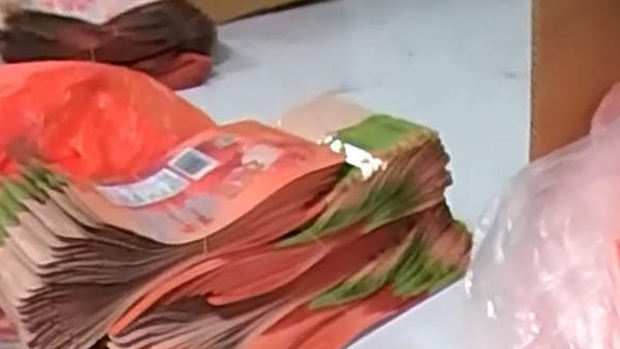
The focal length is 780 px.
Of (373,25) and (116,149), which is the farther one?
(373,25)

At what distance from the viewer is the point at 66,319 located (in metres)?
0.487

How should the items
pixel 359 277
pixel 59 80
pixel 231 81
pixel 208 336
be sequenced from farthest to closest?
pixel 231 81 → pixel 59 80 → pixel 359 277 → pixel 208 336

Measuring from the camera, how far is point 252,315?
1.781 feet

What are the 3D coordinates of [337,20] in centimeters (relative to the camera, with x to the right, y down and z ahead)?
(3.7, -20.7, 105.8)

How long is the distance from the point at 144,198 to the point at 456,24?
0.591 m

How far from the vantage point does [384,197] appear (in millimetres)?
588

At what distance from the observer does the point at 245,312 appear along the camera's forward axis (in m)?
0.540

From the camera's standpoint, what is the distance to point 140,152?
0.674m

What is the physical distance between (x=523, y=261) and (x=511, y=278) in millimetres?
10

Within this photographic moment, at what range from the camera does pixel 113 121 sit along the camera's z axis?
68.9 cm

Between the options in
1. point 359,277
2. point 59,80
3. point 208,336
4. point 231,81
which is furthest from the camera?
point 231,81

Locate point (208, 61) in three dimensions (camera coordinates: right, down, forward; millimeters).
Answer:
(-133, -149, 1023)

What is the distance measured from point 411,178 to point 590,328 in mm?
220

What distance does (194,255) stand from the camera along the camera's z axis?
52.7 centimetres

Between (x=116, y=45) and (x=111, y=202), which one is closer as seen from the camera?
(x=111, y=202)

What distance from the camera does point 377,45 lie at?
1049 mm

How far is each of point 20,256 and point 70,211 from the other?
4.5 cm

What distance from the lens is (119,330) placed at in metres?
0.502

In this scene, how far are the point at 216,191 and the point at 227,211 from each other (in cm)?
3.1

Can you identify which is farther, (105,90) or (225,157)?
(105,90)

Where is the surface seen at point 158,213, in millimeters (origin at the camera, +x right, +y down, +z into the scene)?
(-111, 28, 565)

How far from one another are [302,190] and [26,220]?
0.631 ft
